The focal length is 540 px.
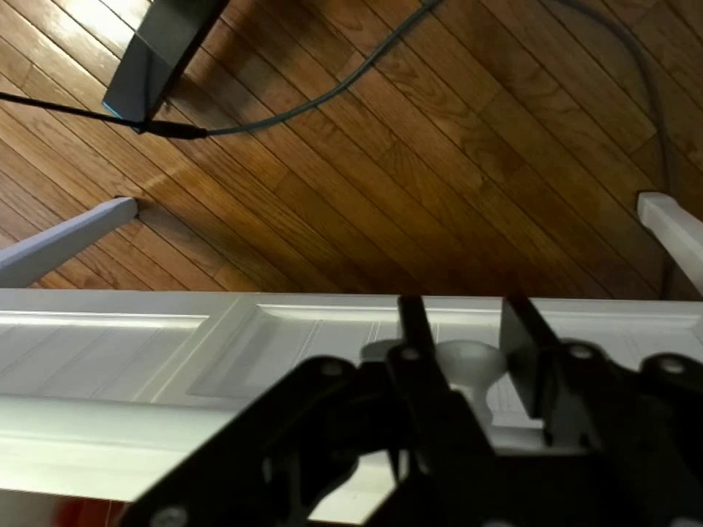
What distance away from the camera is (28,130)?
3.532 ft

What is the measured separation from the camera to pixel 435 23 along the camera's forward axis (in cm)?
91.2

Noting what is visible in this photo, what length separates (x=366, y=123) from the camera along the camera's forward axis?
989 millimetres

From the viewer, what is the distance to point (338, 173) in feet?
3.381

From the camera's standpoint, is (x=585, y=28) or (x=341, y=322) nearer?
(x=341, y=322)

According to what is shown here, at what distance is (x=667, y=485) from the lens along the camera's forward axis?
75mm

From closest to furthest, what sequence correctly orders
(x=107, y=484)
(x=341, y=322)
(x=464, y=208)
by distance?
(x=107, y=484) < (x=341, y=322) < (x=464, y=208)

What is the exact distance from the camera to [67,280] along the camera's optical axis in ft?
4.036

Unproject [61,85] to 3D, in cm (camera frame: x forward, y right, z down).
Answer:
(102.1, -53.9, -33.2)

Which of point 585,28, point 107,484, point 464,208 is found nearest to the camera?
point 107,484

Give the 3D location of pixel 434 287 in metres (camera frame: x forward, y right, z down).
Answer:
(1.093, 0.170, 0.049)

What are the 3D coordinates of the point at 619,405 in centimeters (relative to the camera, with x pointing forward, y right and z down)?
(9.7, 4.9, 2.6)

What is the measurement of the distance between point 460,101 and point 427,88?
6.4cm

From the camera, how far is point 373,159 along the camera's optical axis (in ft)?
3.320

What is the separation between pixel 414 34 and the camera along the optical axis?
3.029 feet

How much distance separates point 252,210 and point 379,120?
31.3 centimetres

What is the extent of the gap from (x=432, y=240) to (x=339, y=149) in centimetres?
25.3

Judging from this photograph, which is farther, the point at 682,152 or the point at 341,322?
the point at 682,152

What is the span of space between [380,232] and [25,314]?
624 millimetres

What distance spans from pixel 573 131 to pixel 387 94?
0.341m

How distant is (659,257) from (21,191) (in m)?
1.281

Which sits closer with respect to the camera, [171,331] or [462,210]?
[171,331]

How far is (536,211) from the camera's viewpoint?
1.010 m
